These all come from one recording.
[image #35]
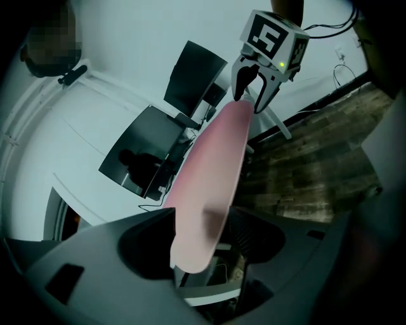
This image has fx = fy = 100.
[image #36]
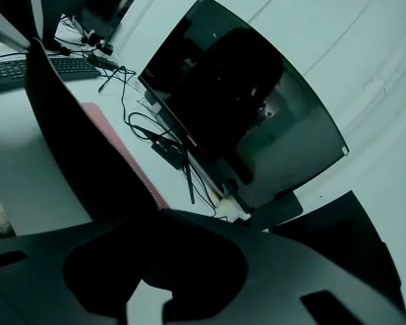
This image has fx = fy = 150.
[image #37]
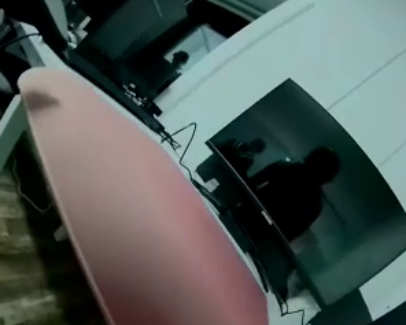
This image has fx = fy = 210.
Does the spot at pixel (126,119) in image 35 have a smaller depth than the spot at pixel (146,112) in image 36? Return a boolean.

false

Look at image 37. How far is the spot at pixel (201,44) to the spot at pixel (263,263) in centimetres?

133.4 cm

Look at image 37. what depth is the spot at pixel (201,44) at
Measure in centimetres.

137.1 cm

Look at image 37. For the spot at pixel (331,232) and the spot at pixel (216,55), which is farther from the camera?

the spot at pixel (216,55)

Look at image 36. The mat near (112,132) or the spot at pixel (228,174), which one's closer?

the mat near (112,132)

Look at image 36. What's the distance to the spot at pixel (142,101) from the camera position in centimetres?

57.0 cm

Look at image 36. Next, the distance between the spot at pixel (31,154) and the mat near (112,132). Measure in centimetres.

22.6 cm

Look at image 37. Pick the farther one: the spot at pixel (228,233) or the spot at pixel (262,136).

the spot at pixel (262,136)

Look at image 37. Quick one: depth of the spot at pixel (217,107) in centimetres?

98.8 cm

